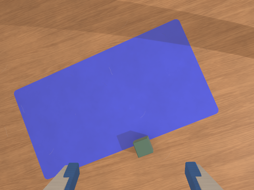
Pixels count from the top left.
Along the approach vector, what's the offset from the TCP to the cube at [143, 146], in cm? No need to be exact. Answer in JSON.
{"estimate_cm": 26}
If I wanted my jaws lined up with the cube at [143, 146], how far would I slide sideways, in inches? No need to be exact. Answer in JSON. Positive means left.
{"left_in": -1}
